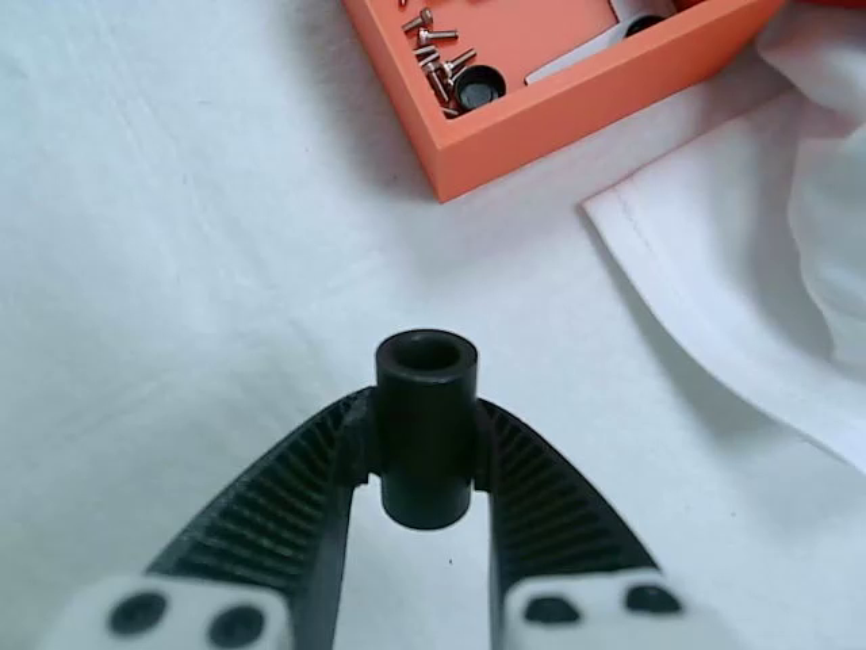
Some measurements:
For my lab report, what is the width of the black sleeve near (425, 423)? Use a full sentence. The estimated width of the black sleeve near (425, 423) is 0.8 inches.
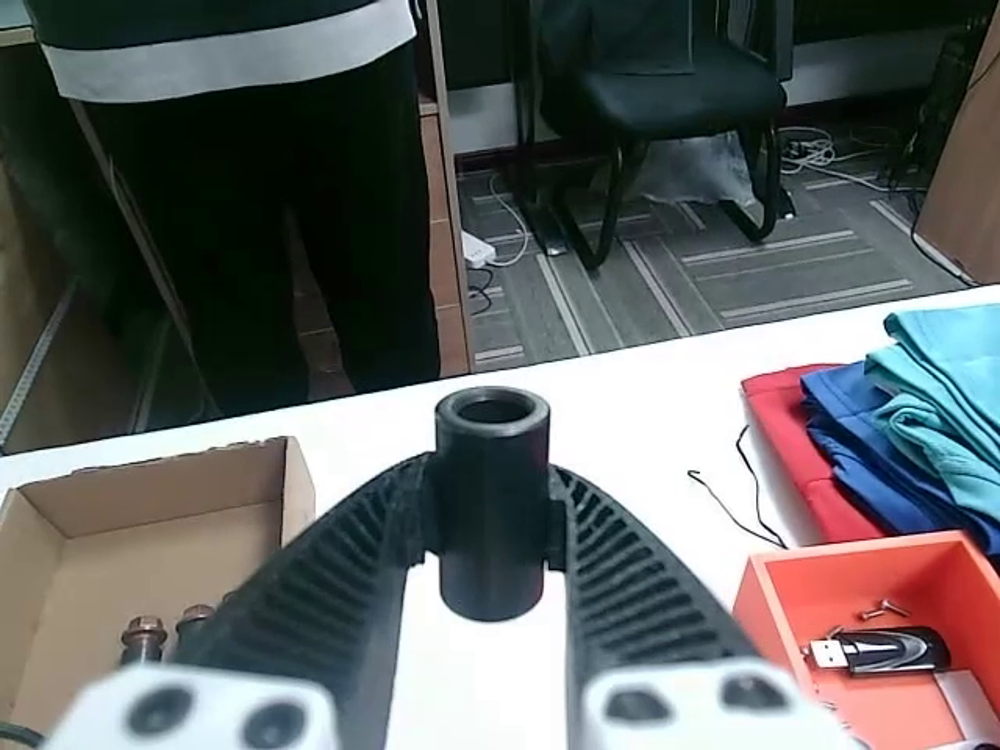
For my lab report, what is the width of the matt black sleeve near (489, 469)? Use a full sentence. The estimated width of the matt black sleeve near (489, 469) is 0.8 inches.
